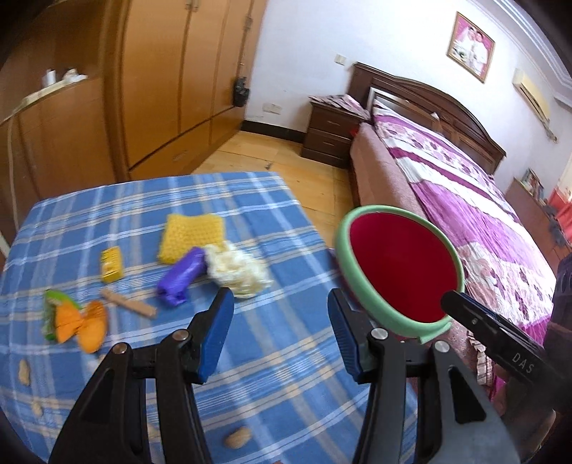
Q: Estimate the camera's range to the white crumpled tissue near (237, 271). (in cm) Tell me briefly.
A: The depth of the white crumpled tissue near (237, 271) is 21.6 centimetres.
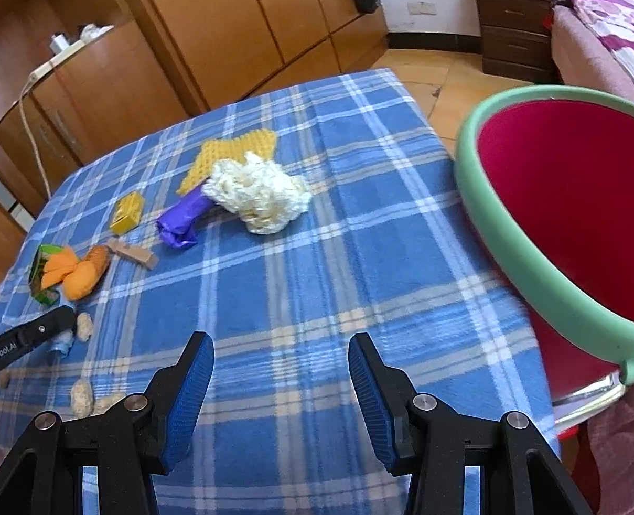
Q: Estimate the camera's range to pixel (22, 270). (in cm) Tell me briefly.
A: The depth of pixel (22, 270) is 29.6 centimetres.
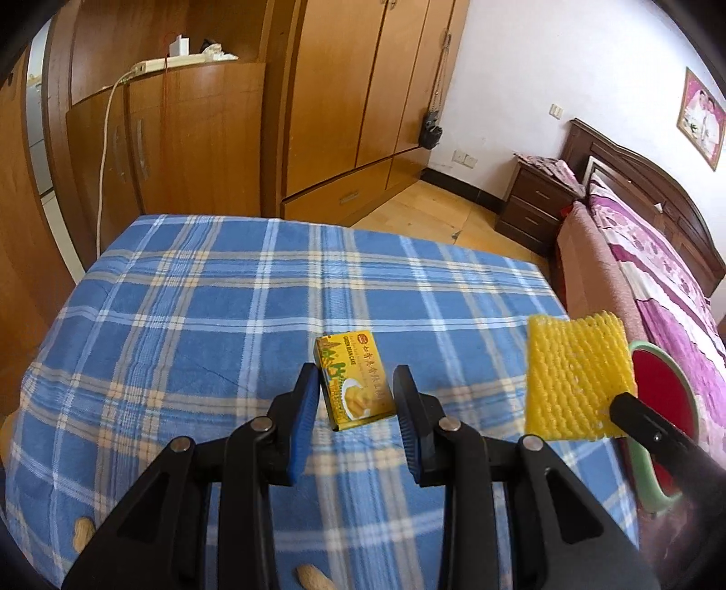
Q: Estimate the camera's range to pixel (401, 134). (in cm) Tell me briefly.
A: The depth of pixel (401, 134) is 122.9 centimetres.
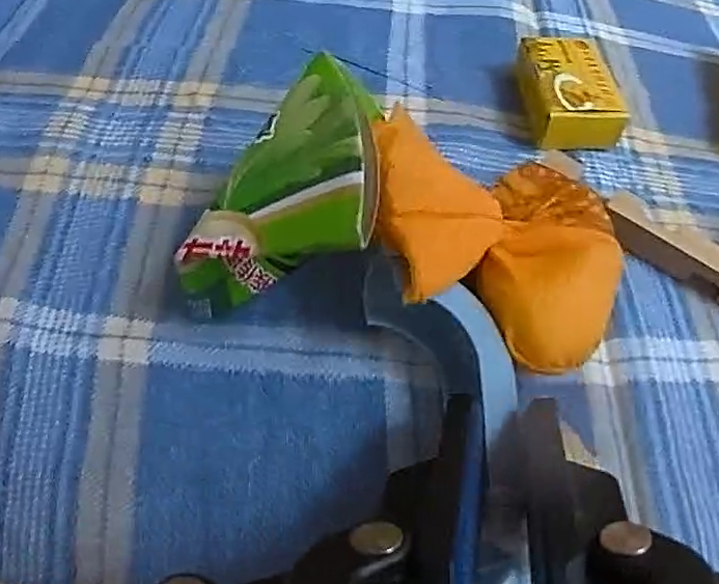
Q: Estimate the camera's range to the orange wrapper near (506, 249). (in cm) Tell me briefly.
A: The depth of the orange wrapper near (506, 249) is 12.6 centimetres.
